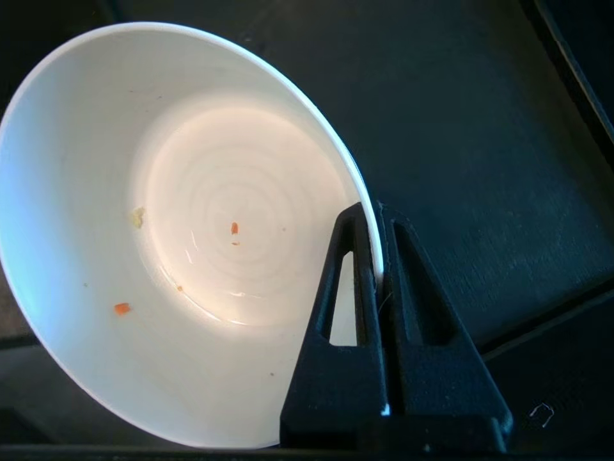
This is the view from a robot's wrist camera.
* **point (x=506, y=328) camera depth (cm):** 25.3
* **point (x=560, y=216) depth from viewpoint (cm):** 24.8
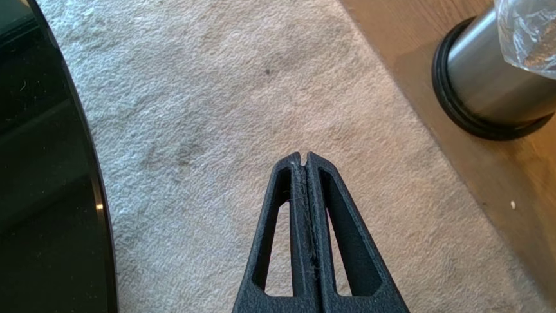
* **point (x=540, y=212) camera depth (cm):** 71.1
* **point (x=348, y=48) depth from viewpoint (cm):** 76.0
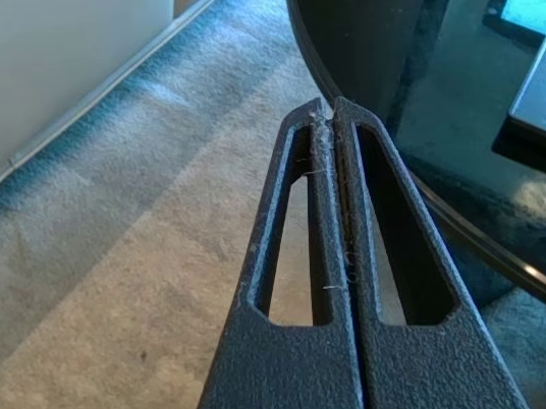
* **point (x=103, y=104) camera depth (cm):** 117.6
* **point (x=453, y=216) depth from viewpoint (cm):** 47.8
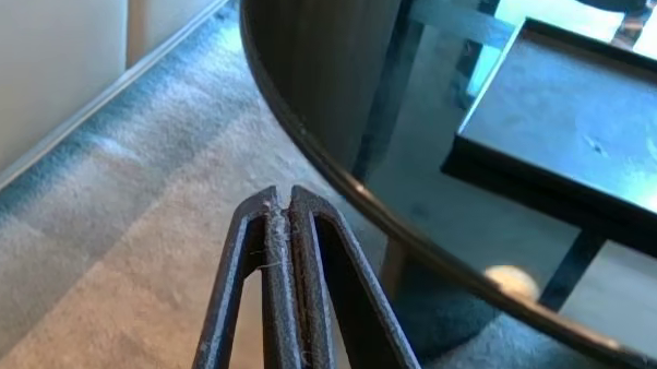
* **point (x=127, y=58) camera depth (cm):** 114.9
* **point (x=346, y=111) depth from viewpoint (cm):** 64.3
